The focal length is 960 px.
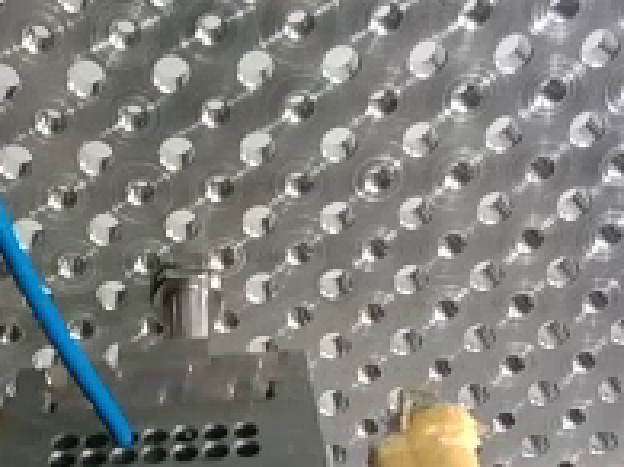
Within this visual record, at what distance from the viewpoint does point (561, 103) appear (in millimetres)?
242

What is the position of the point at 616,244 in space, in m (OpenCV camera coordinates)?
(0.078, 0.003, 0.262)

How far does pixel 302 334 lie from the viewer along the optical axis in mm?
264

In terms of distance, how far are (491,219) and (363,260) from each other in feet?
0.111

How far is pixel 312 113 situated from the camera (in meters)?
0.235

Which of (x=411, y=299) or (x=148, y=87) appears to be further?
(x=411, y=299)

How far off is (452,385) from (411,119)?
0.082 m

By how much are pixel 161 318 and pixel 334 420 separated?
6.3 cm

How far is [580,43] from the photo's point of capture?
235 millimetres

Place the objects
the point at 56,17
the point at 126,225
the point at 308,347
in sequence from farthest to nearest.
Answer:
the point at 308,347 → the point at 126,225 → the point at 56,17

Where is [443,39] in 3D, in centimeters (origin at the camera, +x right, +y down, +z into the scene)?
(3.0, -4.4, 23.1)

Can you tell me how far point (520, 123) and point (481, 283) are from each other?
1.77 inches

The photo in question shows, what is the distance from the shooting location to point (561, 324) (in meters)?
0.273

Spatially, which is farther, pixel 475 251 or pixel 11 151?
pixel 475 251

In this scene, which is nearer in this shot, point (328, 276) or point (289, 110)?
point (289, 110)

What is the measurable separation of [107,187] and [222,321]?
5.0cm

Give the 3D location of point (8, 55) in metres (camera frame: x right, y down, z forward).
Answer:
(-0.070, -0.041, 0.219)

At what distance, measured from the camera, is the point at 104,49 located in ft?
0.726

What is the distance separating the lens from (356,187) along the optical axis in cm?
24.5

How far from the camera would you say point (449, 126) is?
0.241 meters

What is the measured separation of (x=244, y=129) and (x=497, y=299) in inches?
3.32

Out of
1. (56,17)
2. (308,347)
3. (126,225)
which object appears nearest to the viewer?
(56,17)

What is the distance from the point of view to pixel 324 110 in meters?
0.235
